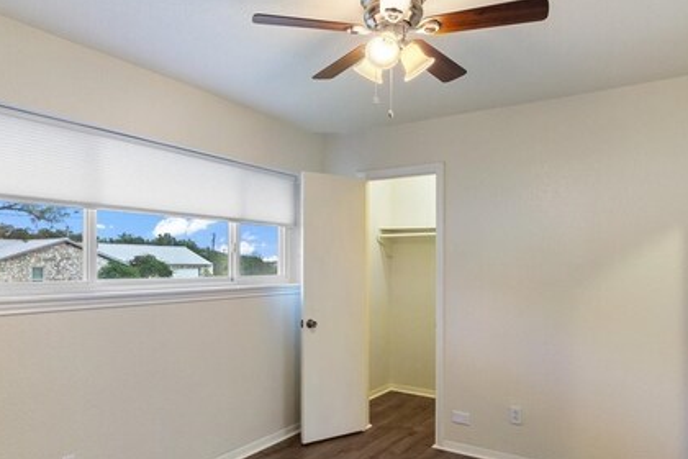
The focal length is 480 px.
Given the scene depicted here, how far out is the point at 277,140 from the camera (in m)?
3.73

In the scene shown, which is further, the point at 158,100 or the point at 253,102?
the point at 253,102

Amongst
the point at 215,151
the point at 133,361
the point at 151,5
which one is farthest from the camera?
the point at 215,151

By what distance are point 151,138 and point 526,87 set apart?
228cm

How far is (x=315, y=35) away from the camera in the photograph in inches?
92.0

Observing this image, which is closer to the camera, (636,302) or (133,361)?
(133,361)

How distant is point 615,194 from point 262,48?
7.58ft

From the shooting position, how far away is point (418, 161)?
387 centimetres

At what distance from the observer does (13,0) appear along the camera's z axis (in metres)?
1.92

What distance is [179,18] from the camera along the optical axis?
2.15m

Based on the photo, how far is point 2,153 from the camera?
6.75 feet

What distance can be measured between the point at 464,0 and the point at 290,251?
2.35m

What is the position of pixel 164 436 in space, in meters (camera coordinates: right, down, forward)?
(-1.06, 1.23, 2.67)

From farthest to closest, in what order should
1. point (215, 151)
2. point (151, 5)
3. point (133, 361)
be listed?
point (215, 151) → point (133, 361) → point (151, 5)

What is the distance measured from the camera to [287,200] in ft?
12.9

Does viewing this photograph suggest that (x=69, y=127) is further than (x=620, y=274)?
No

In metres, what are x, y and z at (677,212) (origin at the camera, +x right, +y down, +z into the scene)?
(1.89, -0.09, 3.09)

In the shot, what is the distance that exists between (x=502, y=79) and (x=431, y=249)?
2352 mm

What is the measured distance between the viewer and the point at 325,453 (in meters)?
3.41

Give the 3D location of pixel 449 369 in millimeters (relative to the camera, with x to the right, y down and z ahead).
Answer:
(761, 1045, 3659)

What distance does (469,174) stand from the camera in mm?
3691

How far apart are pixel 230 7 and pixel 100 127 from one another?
967 mm

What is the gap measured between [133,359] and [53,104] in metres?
1.39
